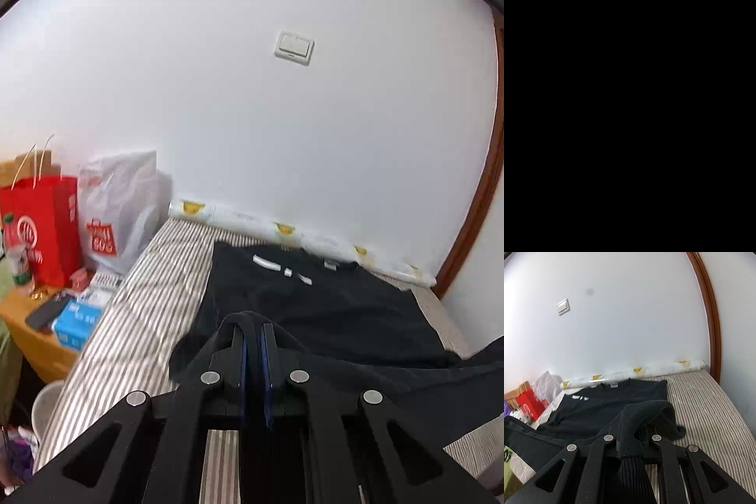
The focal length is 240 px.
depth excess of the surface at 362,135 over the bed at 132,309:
0.205 metres.
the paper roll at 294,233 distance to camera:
0.619 metres.
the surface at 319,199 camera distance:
0.616 metres.
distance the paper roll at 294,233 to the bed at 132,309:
0.439 metres.
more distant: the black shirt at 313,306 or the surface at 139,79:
The surface at 139,79.
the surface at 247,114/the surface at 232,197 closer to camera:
The surface at 247,114.
